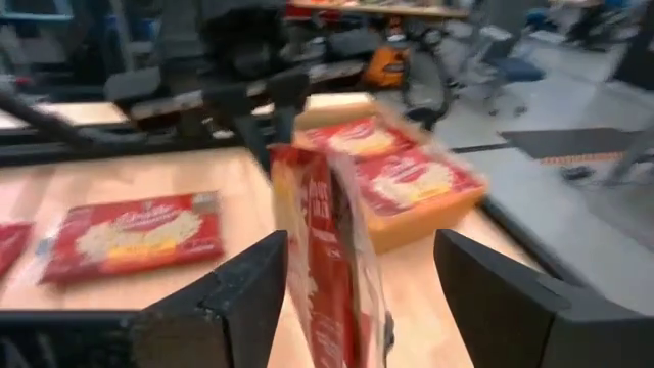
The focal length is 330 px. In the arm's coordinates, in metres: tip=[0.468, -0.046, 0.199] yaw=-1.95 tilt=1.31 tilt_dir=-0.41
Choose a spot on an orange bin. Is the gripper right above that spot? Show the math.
Orange bin: at (399, 228)
Spot straight below the gripper: (357, 254)
Offset right in the image ≈ 0.079 m
Offset up in the image ≈ 0.182 m
Image right, in the arm's axes = (cos(yaw), sin(yaw)) = (cos(-1.95), sin(-1.95)) = (-0.370, -0.929)
Image up, in the arm's axes = (-sin(yaw), cos(yaw)) = (0.929, -0.370)
Move = offset right * image right + offset up * image up = 0.079 * (-0.370, -0.929) + 0.182 * (0.929, -0.370) = (0.140, -0.141) m
Target = tip + move = (0.468, -0.046) + (0.140, -0.141) = (0.608, -0.187) m
Distance to move = sqrt(0.140^2 + (-0.141)^2) = 0.199 m
Lined up (within 0.02 m)? 0.199 >= 0.02, so no
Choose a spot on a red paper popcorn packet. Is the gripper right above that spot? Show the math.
Red paper popcorn packet: at (135, 235)
Spot straight below the gripper: (357, 254)
Offset right in the image ≈ -0.195 m
Offset up in the image ≈ 0.167 m
Image right, in the arm's axes = (cos(yaw), sin(yaw)) = (cos(-1.95), sin(-1.95)) = (-0.370, -0.929)
Image up, in the arm's axes = (-sin(yaw), cos(yaw)) = (0.929, -0.370)
Move = offset right * image right + offset up * image up = -0.195 * (-0.370, -0.929) + 0.167 * (0.929, -0.370) = (0.227, 0.119) m
Target = tip + move = (0.468, -0.046) + (0.227, 0.119) = (0.695, 0.073) m
Distance to move = sqrt(0.227^2 + 0.119^2) = 0.256 m
Lined up (within 0.02 m)? 0.256 >= 0.02, so no
